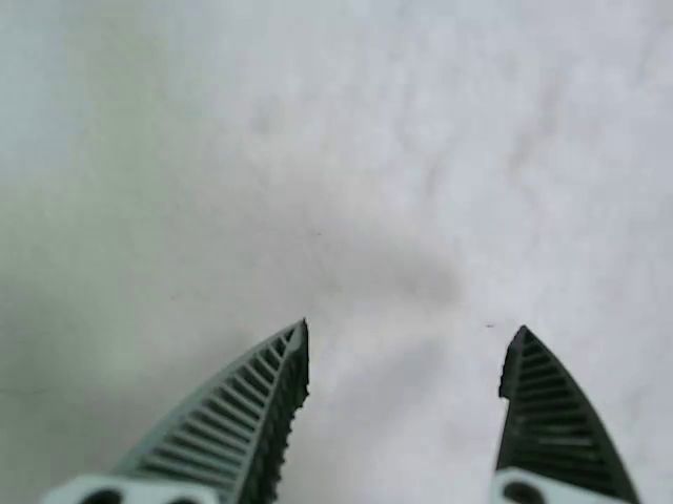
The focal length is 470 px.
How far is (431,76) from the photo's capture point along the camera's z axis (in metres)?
0.138

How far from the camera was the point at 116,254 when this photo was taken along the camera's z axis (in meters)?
0.155

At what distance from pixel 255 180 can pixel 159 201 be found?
0.105 feet

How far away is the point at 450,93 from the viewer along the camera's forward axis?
0.138 m

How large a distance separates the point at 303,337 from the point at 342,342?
3.3cm

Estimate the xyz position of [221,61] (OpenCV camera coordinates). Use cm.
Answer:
(-3.5, -5.9, 14.6)

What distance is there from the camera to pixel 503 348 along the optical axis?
14.1cm

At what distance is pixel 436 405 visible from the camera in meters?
0.145

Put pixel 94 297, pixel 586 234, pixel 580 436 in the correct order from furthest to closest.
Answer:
1. pixel 94 297
2. pixel 586 234
3. pixel 580 436

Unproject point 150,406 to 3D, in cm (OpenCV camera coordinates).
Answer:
(-6.1, 5.1, 15.7)

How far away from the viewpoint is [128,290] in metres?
0.155

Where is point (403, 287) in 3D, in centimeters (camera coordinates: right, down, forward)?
(2.0, 1.0, 14.4)

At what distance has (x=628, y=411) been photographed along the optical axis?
0.138m

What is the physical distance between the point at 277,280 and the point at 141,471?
0.077 meters

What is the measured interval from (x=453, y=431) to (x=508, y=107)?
0.097 metres

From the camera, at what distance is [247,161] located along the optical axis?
5.79 inches

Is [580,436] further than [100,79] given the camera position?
No

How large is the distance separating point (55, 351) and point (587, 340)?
0.553 feet

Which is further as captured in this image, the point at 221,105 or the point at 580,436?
the point at 221,105

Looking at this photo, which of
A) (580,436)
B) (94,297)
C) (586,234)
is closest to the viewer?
(580,436)

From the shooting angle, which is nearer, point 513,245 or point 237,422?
point 237,422

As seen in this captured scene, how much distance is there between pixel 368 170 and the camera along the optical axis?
14.3 cm

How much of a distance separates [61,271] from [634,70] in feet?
0.605
